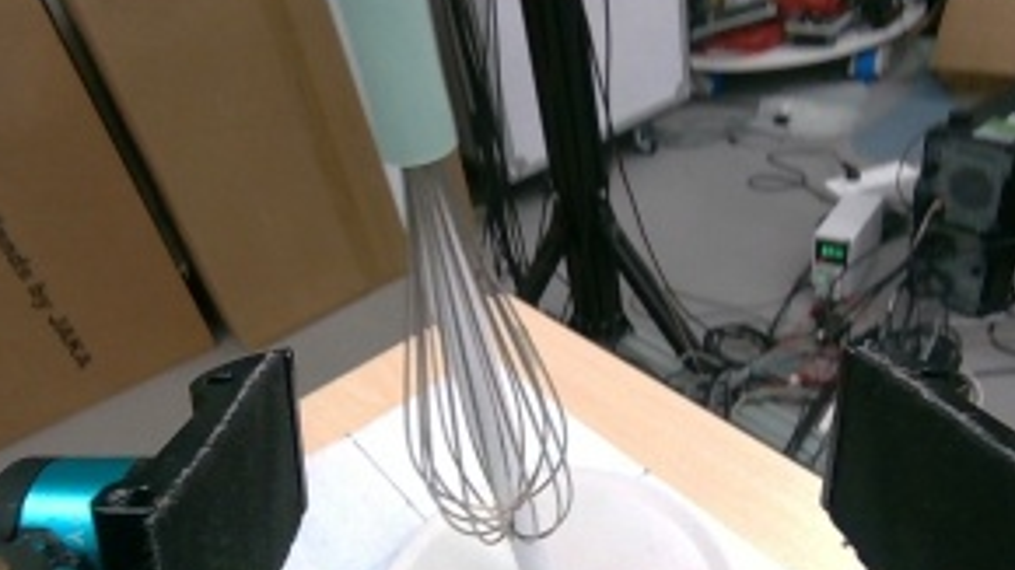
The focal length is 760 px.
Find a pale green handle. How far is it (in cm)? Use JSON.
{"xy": [397, 26], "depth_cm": 18.5}
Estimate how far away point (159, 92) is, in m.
1.616
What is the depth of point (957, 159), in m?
1.376
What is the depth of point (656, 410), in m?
0.569
